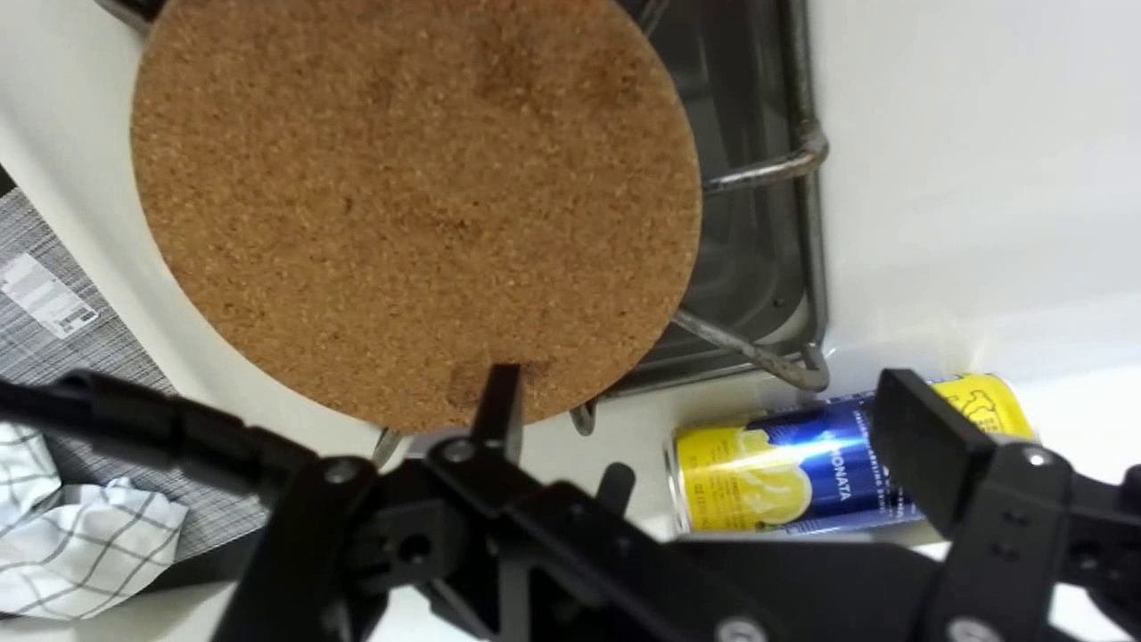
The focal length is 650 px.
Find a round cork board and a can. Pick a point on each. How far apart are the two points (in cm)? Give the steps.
Round cork board: at (417, 176), depth ≈ 21.1 cm
Can: at (778, 471), depth ≈ 28.4 cm
Difference across the image ≈ 17.8 cm
Depth difference = 28.4 - 21.1 = 7.3 cm
Straight-line distance = √(difference across the image² + depth difference²) = √(17.8² + 7.3²) = 19.2 cm
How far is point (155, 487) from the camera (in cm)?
60.0
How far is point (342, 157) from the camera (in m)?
0.21
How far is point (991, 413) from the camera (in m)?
0.26
